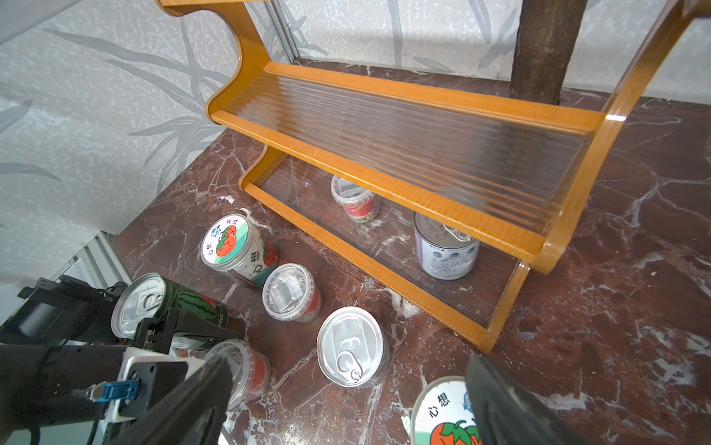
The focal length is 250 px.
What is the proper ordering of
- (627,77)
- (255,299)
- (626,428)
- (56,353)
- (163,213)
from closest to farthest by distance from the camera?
(627,77) < (56,353) < (626,428) < (255,299) < (163,213)

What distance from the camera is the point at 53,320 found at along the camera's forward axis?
13.04 inches

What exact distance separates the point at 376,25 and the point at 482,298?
613mm

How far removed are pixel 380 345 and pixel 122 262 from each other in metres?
0.600

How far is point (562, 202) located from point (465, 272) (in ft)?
0.494

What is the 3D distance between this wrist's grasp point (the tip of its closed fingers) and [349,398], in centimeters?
25.2

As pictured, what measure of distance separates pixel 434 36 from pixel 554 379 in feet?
1.979

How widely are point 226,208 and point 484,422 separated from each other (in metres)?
0.552

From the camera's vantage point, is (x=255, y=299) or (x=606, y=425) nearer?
(x=606, y=425)

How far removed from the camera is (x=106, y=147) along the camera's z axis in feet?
1.905

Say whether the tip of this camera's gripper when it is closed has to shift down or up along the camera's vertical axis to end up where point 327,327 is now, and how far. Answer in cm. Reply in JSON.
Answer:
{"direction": "down", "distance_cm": 6.0}

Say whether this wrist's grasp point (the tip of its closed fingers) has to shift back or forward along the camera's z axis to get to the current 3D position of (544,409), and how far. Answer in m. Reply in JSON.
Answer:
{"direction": "back", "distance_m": 0.028}

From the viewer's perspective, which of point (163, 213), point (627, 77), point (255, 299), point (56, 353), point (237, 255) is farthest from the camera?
point (163, 213)

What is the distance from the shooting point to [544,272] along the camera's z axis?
17.0 centimetres

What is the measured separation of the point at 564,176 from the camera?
0.196m

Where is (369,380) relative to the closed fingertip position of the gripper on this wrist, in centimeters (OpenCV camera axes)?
(2.3, 10.0, 16.5)

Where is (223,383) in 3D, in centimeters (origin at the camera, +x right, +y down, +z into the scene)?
(-4.5, 5.3, 9.0)

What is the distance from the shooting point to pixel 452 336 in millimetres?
302

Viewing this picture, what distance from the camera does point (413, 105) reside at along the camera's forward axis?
29.0 centimetres

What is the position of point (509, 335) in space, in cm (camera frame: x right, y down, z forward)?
(18.6, 11.9, 28.6)

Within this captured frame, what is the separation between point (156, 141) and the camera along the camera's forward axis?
648mm

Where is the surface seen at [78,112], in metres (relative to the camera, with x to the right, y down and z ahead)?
(-0.569, -0.221, 0.528)

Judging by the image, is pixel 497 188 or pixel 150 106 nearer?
pixel 497 188

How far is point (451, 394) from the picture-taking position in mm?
206

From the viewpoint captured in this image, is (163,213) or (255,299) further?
(163,213)

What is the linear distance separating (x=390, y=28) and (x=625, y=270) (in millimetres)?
603

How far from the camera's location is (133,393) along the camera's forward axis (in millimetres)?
187
